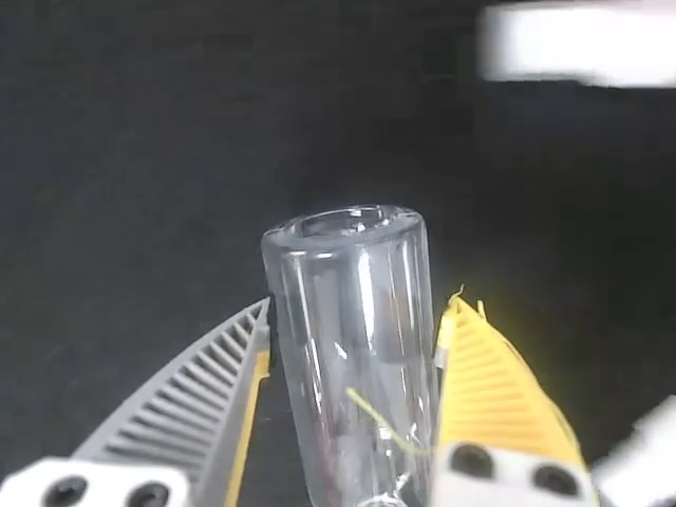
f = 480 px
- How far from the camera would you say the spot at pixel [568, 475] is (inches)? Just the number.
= 3.0
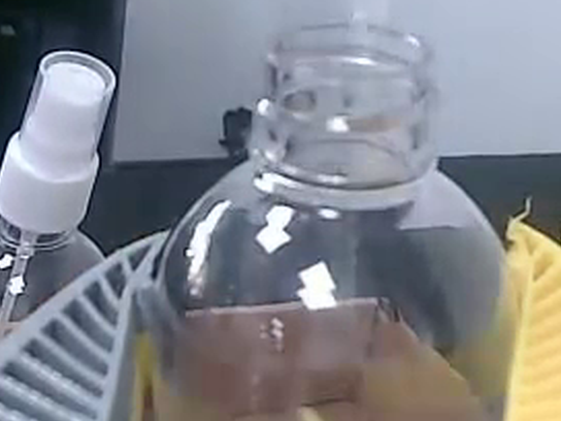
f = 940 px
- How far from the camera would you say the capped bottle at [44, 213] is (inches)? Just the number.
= 9.2
